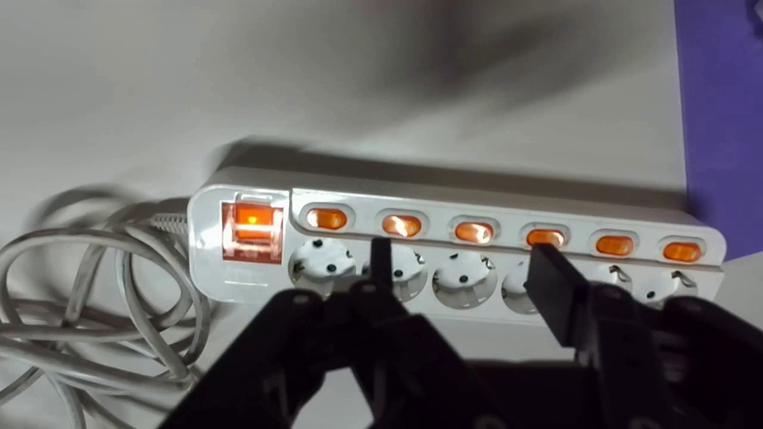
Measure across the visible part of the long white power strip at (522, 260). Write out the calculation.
Physical size ≈ 31.2 cm
Opposite edges: (189, 230), (722, 278)
Apparent size = √((722 − 189)² + (278 − 230)²) = 535 px
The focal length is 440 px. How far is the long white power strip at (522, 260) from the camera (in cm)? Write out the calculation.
Depth = focal length × physical size / apparent size = 440 × 31.2 / 535 = 25.7 cm
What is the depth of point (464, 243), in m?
0.253
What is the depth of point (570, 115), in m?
0.262
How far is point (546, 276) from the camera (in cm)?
15.1
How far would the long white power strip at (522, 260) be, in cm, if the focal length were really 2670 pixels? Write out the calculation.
Depth = focal length × physical size / apparent size = 2670 × 31.2 / 535 = 155.7 cm
